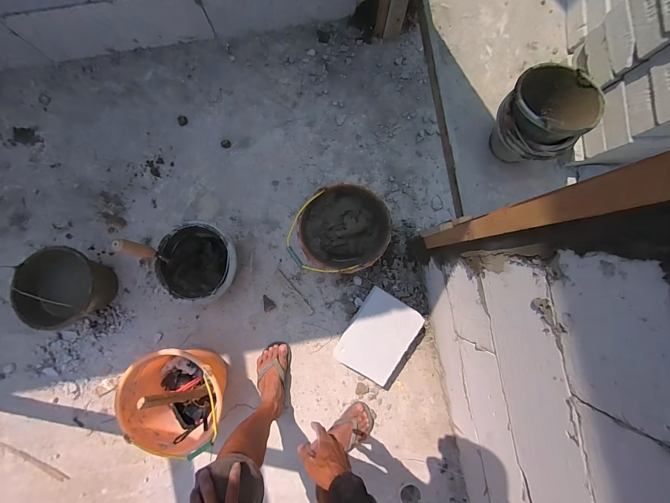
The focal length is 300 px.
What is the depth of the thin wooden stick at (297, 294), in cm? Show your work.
Opposite edges: (276, 270), (312, 314)
True size ≈ 21.2 cm
Apparent size = √((312 − 276)² + (314 − 270)²) = 57 px
Distance = focal length × true size / apparent size = 300 × 21.2 / 57 = 111.6 cm
